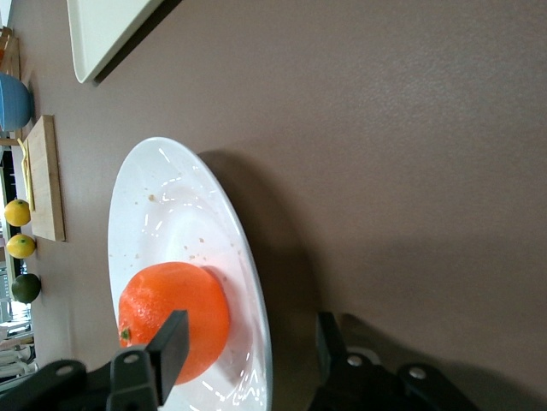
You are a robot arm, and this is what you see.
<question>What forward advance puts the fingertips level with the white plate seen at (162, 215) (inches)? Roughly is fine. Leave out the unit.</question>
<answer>4</answer>
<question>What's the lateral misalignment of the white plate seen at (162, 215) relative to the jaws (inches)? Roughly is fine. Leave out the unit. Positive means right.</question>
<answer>-3</answer>
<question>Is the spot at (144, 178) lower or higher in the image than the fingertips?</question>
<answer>higher</answer>
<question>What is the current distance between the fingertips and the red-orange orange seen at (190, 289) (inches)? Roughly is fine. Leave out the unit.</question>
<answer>2</answer>
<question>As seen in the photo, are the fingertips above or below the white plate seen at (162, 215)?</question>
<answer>below</answer>
